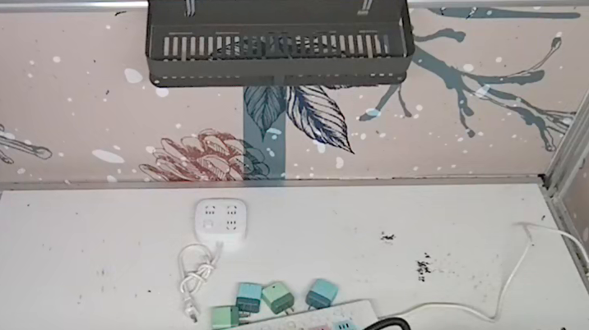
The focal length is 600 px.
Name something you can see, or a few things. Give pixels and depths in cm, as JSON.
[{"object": "black hanging wire basket", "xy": [192, 43], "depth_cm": 95.8}]
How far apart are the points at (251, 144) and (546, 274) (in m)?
0.606
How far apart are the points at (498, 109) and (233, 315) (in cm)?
64.9
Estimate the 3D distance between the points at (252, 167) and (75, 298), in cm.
45.2
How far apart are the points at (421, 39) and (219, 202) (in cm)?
46.7
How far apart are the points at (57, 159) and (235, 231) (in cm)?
41.3
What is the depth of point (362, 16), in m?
0.942
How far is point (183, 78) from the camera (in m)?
0.931
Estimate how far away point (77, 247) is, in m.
1.139
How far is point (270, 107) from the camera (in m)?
1.149
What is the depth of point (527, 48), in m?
1.049
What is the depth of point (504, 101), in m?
1.138
